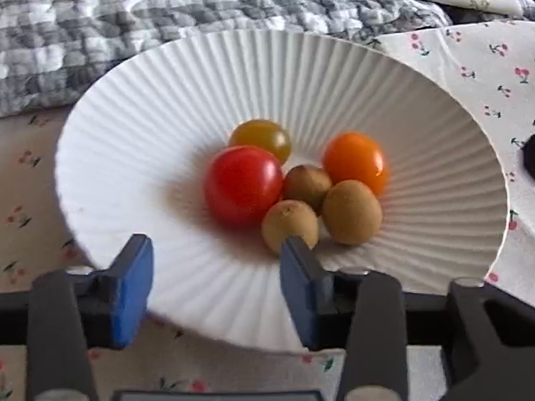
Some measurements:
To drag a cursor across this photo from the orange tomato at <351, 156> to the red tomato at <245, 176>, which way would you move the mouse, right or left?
Left
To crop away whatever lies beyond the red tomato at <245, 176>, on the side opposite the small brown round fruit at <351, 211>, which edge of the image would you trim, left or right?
Left
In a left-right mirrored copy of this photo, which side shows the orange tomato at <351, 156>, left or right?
Left
